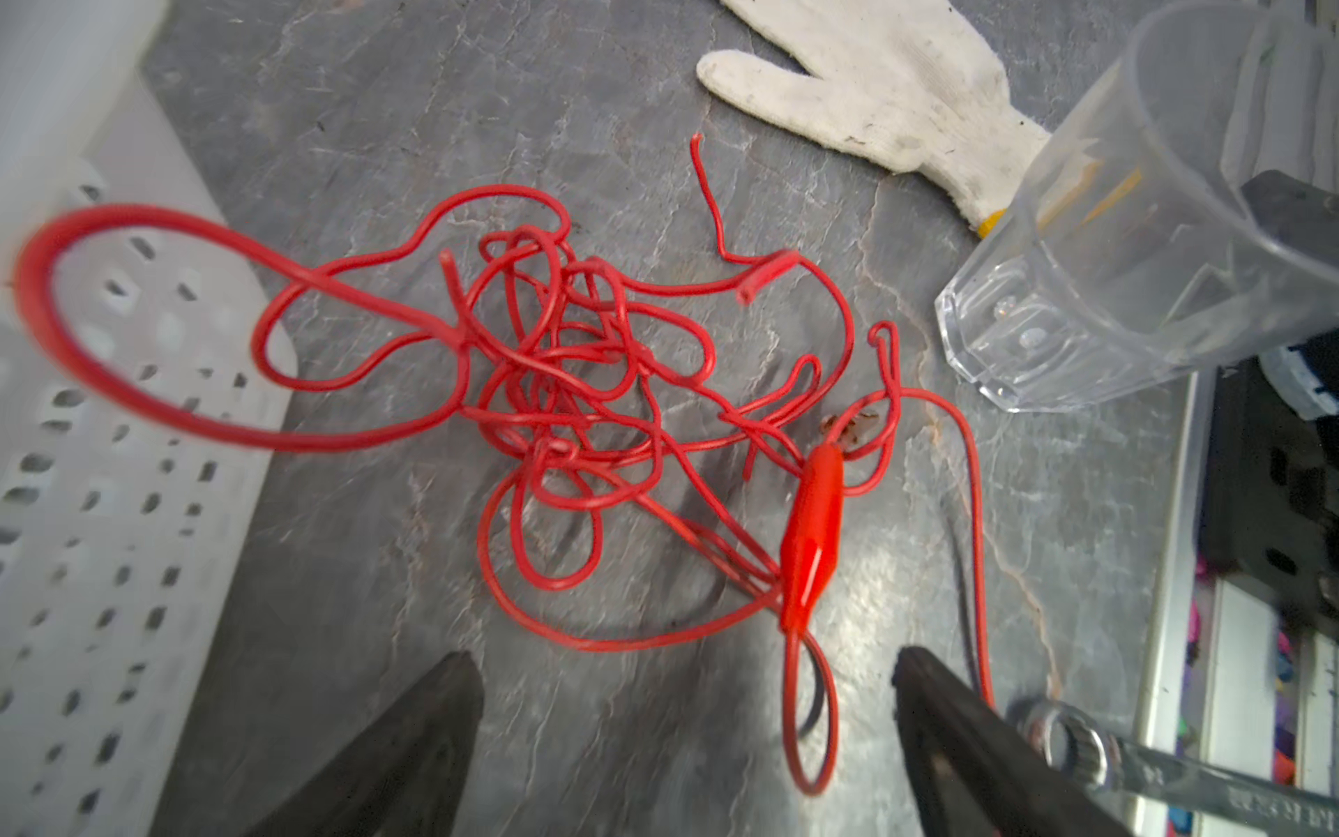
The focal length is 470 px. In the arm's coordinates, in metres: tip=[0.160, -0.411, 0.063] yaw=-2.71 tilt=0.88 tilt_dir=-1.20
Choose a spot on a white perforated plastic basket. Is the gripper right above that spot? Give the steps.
White perforated plastic basket: at (127, 503)
Spot straight below the gripper: (661, 667)
Offset right in the picture ≈ -0.102 m
Offset up in the picture ≈ 0.029 m
Picture right, in the arm's axes = (cos(yaw), sin(yaw)) = (cos(-2.71), sin(-2.71)) = (-0.908, -0.418)
Picture up, in the arm's axes = (-sin(yaw), cos(yaw)) = (0.418, -0.908)
Move = offset right * picture right + offset up * picture up = -0.102 * (-0.908, -0.418) + 0.029 * (0.418, -0.908) = (0.105, 0.016) m
Target = tip + move = (0.160, -0.411) + (0.105, 0.016) = (0.265, -0.395) m
Length of the move = sqrt(0.105^2 + 0.016^2) = 0.106 m
Lined up (within 0.02 m)? 0.106 >= 0.02, so no
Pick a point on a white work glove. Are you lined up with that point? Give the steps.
White work glove: at (899, 97)
Spot straight below the gripper: (661, 667)
Offset right in the picture ≈ 0.108 m
Offset up in the picture ≈ 0.220 m
Picture right, in the arm's axes = (cos(yaw), sin(yaw)) = (cos(-2.71), sin(-2.71)) = (-0.908, -0.418)
Picture up, in the arm's axes = (-sin(yaw), cos(yaw)) = (0.418, -0.908)
Move = offset right * picture right + offset up * picture up = 0.108 * (-0.908, -0.418) + 0.220 * (0.418, -0.908) = (-0.006, -0.245) m
Target = tip + move = (0.160, -0.411) + (-0.006, -0.245) = (0.154, -0.656) m
Length of the move = sqrt((-0.006)^2 + (-0.245)^2) = 0.245 m
Lined up (within 0.02 m)? 0.245 >= 0.02, so no
